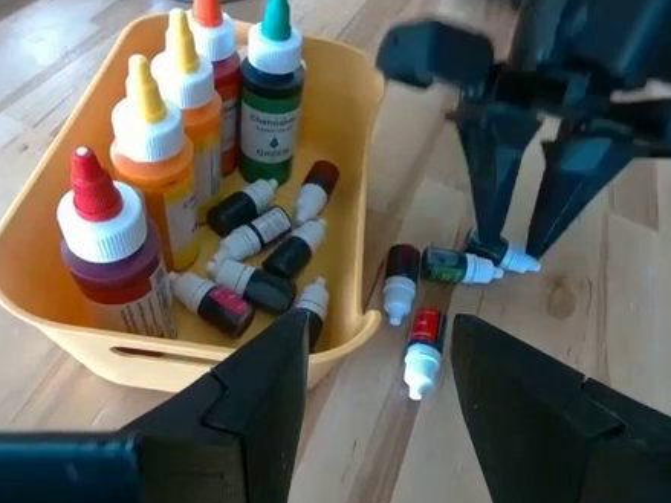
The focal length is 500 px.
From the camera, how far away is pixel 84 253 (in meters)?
0.17

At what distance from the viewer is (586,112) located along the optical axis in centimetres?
26.3

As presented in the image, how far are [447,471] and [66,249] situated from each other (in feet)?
0.62

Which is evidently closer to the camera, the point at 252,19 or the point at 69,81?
the point at 69,81

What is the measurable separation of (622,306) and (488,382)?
277 mm

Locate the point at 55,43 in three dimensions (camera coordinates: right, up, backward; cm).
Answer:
(-21.3, 15.8, -37.7)

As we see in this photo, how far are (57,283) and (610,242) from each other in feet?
1.12

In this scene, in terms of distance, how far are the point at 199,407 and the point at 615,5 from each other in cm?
24.1

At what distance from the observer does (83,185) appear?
156 millimetres

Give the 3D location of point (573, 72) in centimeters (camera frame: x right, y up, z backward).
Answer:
(11.9, 8.9, -24.3)

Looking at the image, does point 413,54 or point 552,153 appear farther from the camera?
point 552,153

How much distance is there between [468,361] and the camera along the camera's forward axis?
3.72 inches

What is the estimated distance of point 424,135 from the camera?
15.10 inches

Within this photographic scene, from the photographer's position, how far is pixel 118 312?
191 millimetres

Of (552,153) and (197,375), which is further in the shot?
(552,153)

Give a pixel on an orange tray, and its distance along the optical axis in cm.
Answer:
(37,300), 18.5 cm

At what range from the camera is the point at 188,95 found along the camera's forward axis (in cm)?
22.5

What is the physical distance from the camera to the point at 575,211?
27.3 cm
